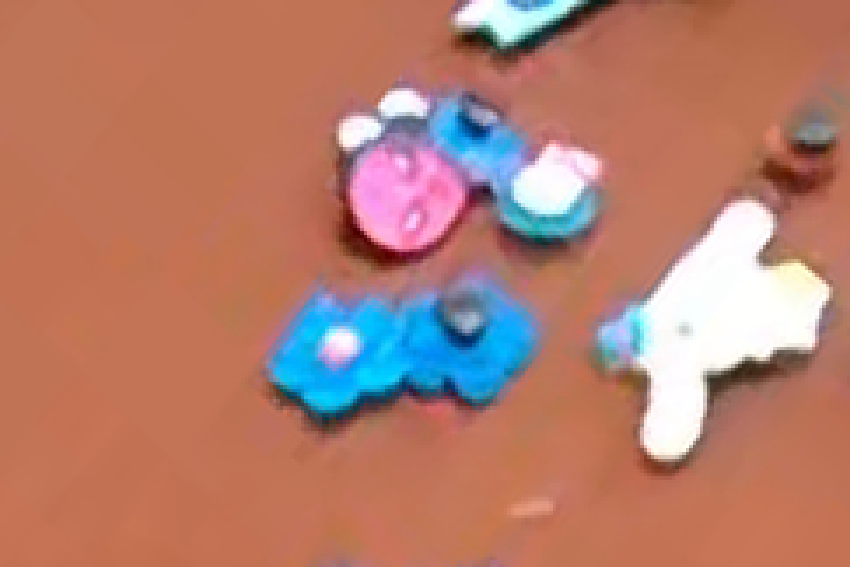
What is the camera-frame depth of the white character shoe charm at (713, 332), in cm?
48.0
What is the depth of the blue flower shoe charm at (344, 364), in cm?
48.2
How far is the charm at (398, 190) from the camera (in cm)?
50.8
